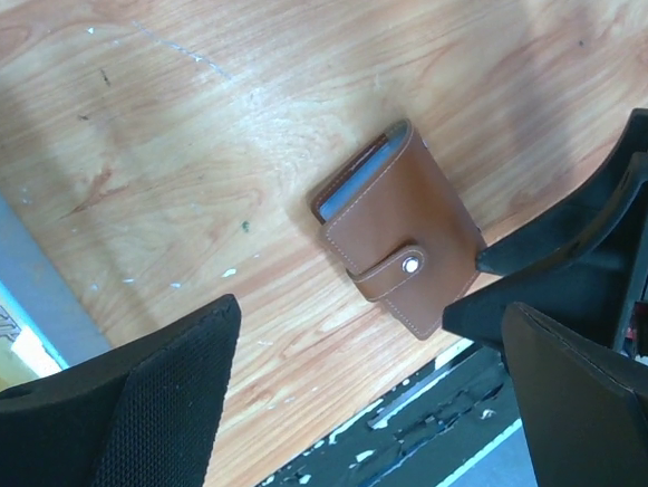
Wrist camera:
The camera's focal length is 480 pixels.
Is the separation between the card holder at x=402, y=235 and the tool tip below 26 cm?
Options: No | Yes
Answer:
Yes
